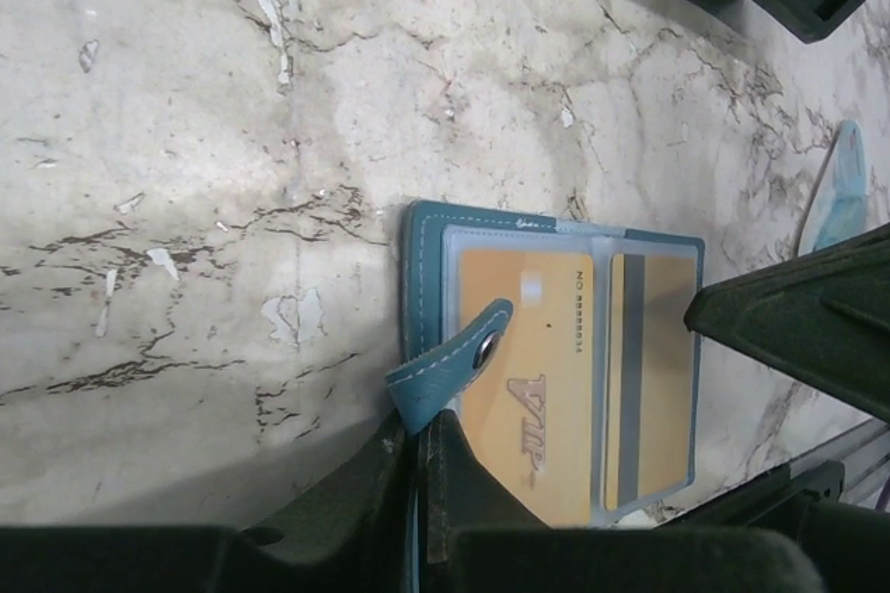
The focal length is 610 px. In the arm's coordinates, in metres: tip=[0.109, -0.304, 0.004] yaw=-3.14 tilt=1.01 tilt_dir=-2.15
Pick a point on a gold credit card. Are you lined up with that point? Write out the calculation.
Gold credit card: pixel (651, 344)
Going straight down, the gripper lands at: (401, 416)
Error right in the picture ~ 0.116 m
Error up in the picture ~ 0.012 m
Picture right, in the arm's axes = (cos(yaw), sin(yaw)) = (cos(-3.14), sin(-3.14)) = (-1.000, -0.002)
Picture up, in the arm's axes = (-sin(yaw), cos(yaw)) = (0.002, -1.000)
Move = error right * picture right + error up * picture up = 0.116 * (-1.000, -0.002) + 0.012 * (0.002, -1.000) = (-0.116, -0.012) m
New position = tip + move = (0.109, -0.304) + (-0.116, -0.012) = (-0.007, -0.316) m
Distance to move = sqrt((-0.116)**2 + (-0.012)**2) = 0.117 m
Lined up (within 0.02 m)? 0.117 >= 0.02, so no
